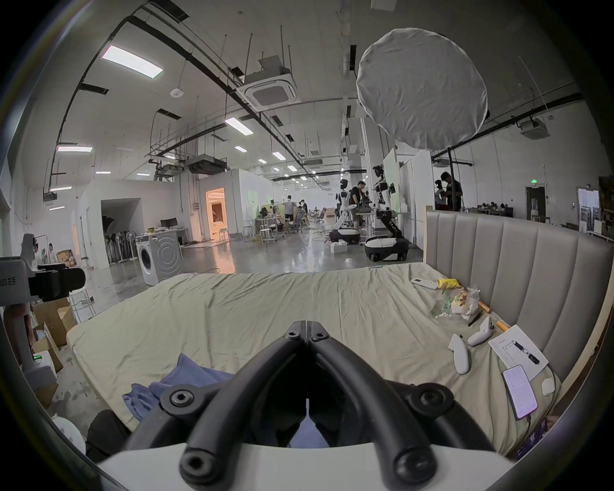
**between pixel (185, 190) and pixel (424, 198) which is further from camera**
Pixel (185, 190)

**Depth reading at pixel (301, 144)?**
~24.7 ft

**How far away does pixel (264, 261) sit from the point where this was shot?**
~11.9 ft

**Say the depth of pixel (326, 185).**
~23.7 ft

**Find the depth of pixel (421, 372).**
~1.0 ft

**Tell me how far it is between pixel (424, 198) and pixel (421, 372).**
~9.8 ft

